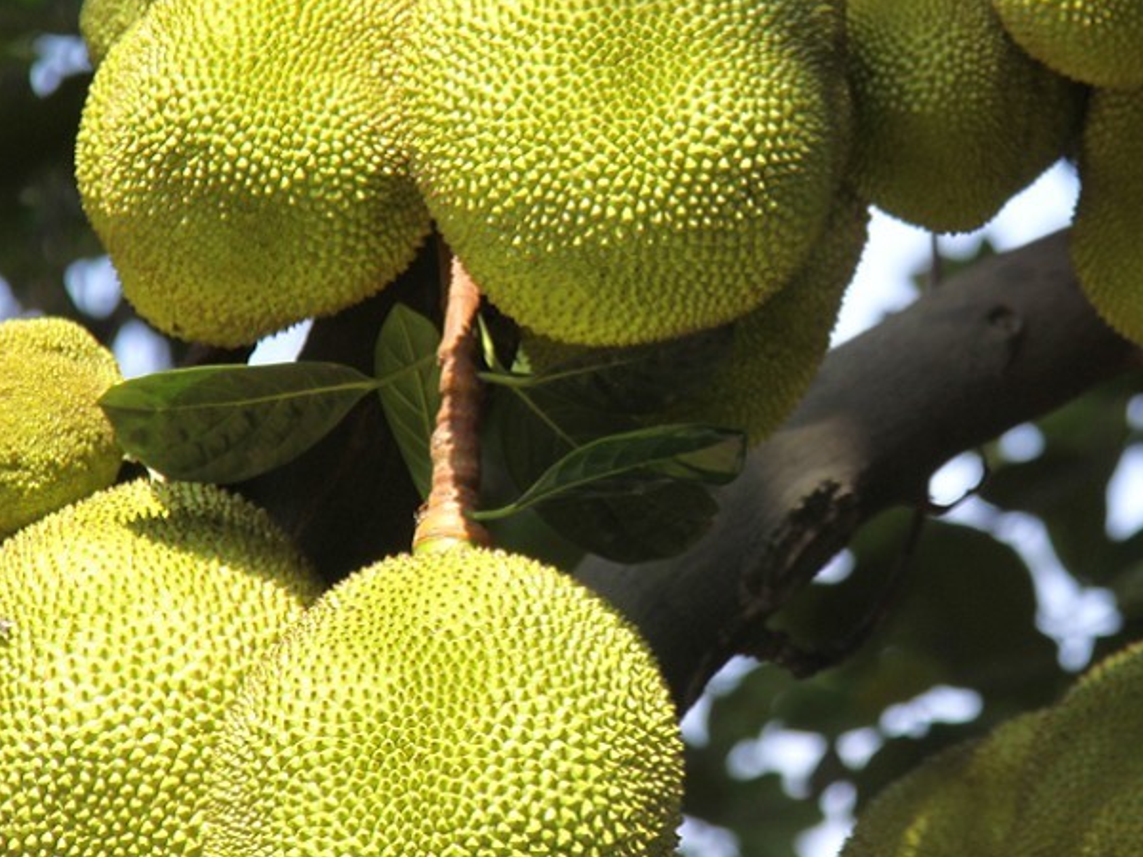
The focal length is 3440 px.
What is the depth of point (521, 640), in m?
1.436
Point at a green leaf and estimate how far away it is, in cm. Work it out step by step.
Pixel: (231, 416)
Edge pixels: (117, 433), (378, 383)
Apparent size = √((378 - 117)² + (433 - 383)²) = 266 px
True size ≈ 12.2 cm
Distance = focal length × true size / apparent size = 3440 × 12.2 / 266 = 157.8 cm
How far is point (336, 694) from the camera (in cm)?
141.2
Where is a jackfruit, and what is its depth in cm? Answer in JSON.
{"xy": [98, 743], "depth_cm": 146.3}
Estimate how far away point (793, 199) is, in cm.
152.4
